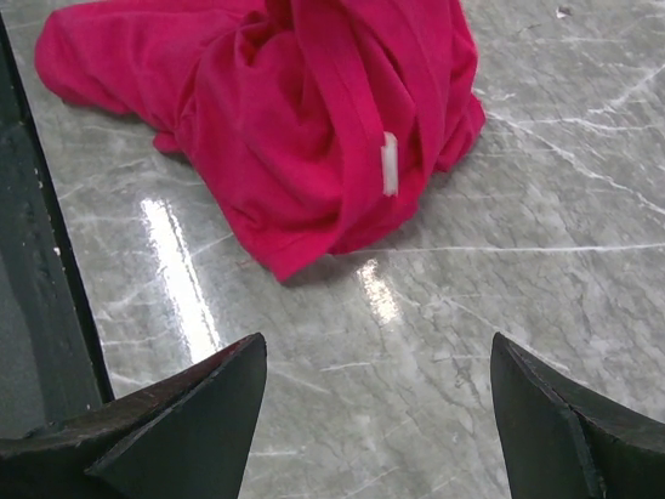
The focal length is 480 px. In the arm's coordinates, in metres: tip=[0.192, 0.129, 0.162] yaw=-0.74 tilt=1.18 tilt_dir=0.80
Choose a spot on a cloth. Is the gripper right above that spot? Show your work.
Cloth: pixel (279, 96)
Going straight down, the gripper lands at: (370, 394)
Error right in the image ≈ -0.053 m
Error up in the image ≈ 0.150 m
Image right, in the arm's axes = (cos(yaw), sin(yaw)) = (cos(-0.74), sin(-0.74)) = (0.738, -0.674)
Image up, in the arm's axes = (-sin(yaw), cos(yaw)) = (0.674, 0.738)
Move = error right · image right + error up · image up = -0.053 · (0.738, -0.674) + 0.150 · (0.674, 0.738) = (0.062, 0.146) m
Target = tip + move = (0.192, 0.129) + (0.062, 0.146) = (0.254, 0.275) m
Length of the move = √(0.062² + 0.146²) = 0.159 m
Lined up (within 0.02 m)? 0.159 ≥ 0.02, so no
